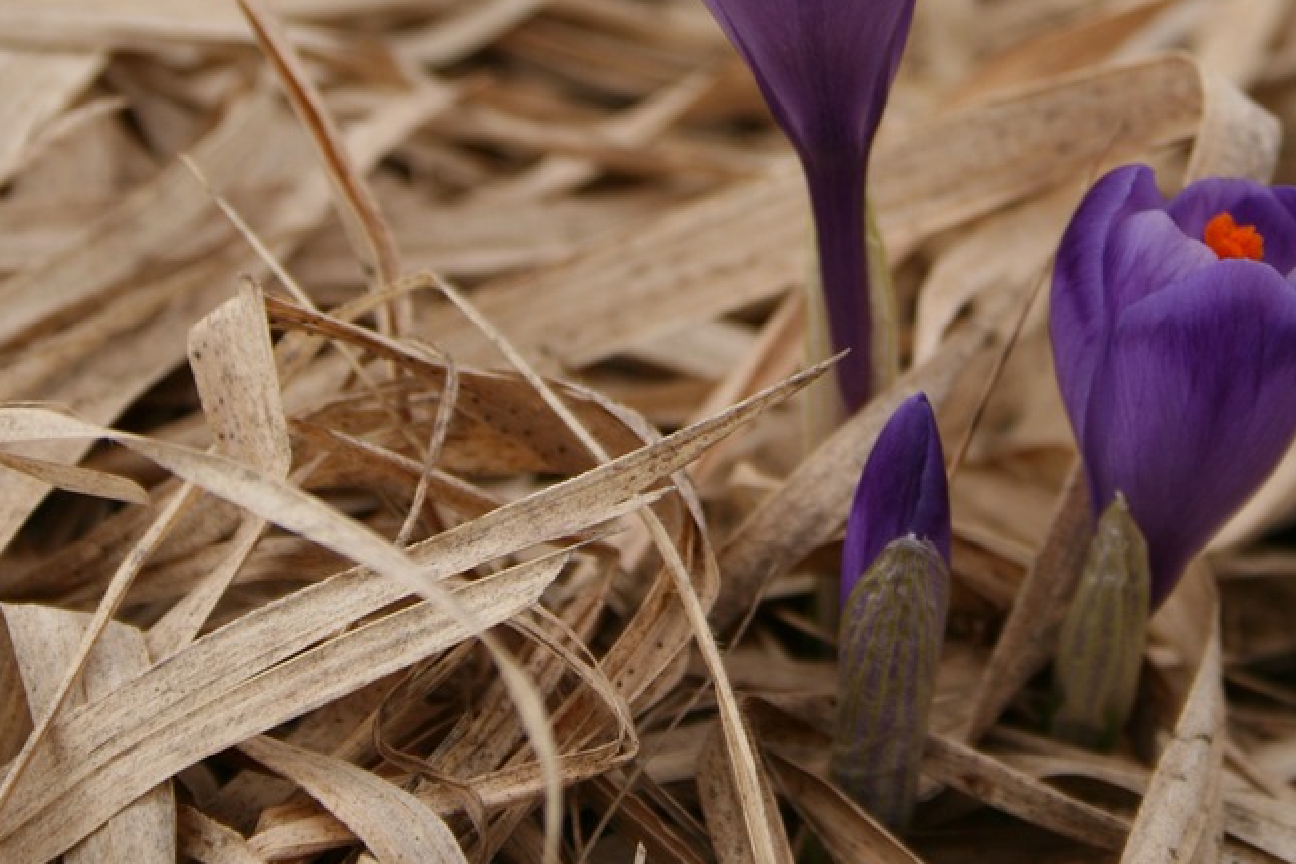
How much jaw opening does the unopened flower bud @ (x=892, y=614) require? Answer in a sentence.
It measures about 9 mm.
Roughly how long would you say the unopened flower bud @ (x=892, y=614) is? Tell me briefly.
38 mm, roughly.
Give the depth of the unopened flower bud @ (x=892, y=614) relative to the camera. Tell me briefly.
Somewhere near 340 mm.
